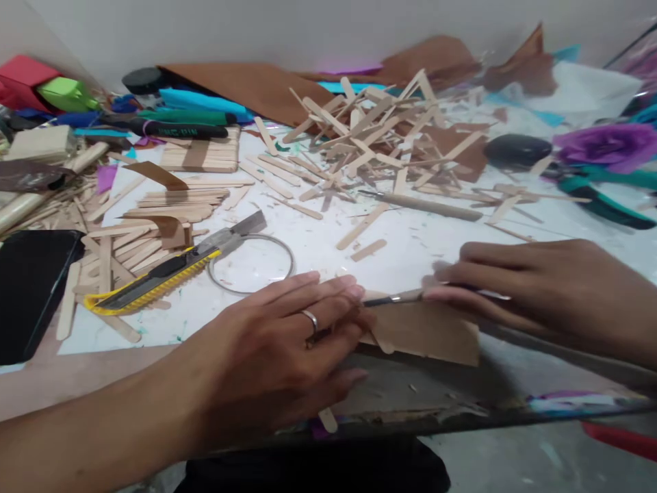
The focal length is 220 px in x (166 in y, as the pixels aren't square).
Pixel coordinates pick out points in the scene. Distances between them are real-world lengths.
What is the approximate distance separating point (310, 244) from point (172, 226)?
140 millimetres

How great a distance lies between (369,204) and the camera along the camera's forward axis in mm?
258

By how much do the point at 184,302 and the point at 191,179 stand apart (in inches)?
7.57

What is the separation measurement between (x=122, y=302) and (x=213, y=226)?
0.123m

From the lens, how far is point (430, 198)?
0.881ft

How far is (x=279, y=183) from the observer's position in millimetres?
258

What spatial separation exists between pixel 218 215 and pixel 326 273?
14.5cm

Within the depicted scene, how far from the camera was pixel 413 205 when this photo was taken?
0.251 meters

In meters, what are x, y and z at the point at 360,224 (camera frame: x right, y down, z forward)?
(0.032, -0.030, 0.240)

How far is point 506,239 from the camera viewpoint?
24.8 cm

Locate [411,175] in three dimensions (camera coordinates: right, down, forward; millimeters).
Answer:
(98, -114, 285)

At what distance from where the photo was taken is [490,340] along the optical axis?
20.1 cm

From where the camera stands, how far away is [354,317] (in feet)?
0.563

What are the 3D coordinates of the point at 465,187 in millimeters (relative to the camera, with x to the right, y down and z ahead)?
(157, -92, 283)

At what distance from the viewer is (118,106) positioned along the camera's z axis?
29.5 cm

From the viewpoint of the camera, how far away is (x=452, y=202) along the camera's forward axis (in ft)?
0.877

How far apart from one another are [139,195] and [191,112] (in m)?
0.166

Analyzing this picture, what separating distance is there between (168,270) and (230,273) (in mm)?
53
